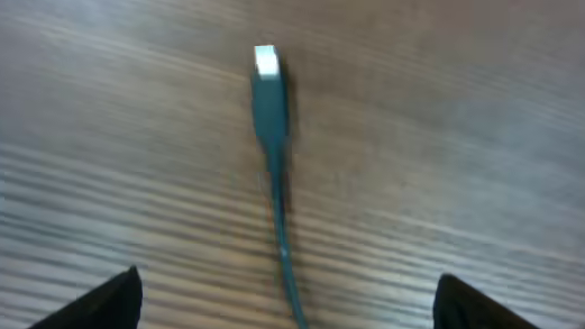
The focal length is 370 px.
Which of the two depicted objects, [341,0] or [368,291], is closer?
[341,0]

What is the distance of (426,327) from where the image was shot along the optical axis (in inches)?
6.38

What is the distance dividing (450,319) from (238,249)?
8.7 centimetres

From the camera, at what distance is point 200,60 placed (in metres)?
0.13

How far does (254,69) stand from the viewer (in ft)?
0.42

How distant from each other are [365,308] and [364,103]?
0.09 meters

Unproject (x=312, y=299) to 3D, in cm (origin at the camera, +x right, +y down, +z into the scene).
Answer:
(0.9, 5.8, 15.7)

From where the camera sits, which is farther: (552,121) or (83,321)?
(552,121)

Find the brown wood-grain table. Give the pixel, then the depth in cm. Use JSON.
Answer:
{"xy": [67, 91], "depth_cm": 13.0}

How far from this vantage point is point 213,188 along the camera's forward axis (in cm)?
14.2

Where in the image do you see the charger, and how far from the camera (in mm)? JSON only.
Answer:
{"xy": [274, 158], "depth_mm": 137}

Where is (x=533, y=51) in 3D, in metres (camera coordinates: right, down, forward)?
(0.087, -0.041, 0.130)

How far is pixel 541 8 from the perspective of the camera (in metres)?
0.13

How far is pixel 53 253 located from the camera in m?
0.15

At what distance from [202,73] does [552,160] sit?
0.14m

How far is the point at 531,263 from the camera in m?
0.15

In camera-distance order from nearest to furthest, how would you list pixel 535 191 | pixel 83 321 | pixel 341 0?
pixel 83 321 → pixel 341 0 → pixel 535 191

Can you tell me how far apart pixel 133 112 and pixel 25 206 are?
0.197 feet

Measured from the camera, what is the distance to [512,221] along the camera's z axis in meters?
0.15
